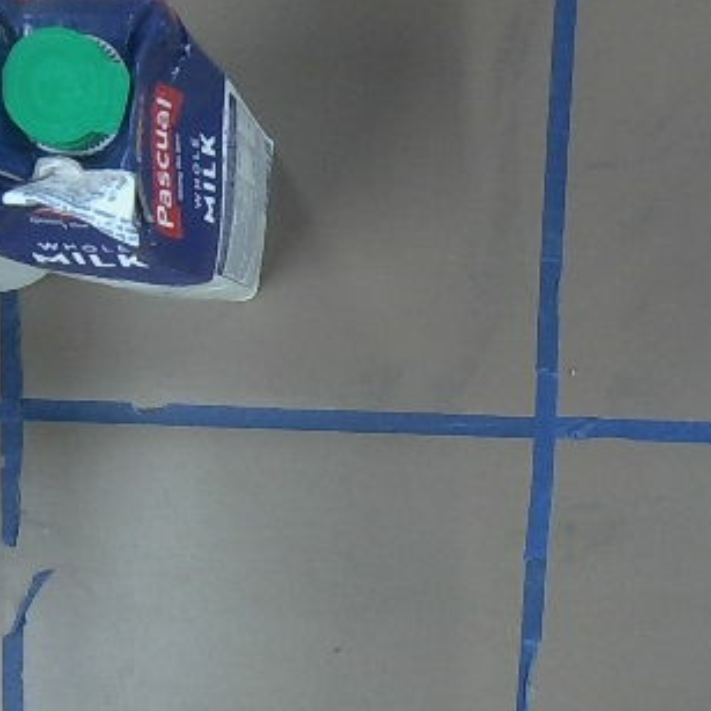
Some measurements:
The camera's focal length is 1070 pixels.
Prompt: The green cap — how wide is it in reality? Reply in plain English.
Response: The green cap is roughly 0.033 m across.

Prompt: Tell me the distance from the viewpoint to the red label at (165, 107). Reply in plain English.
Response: Measured from the camera, the red label at (165, 107) is 0.307 m away.

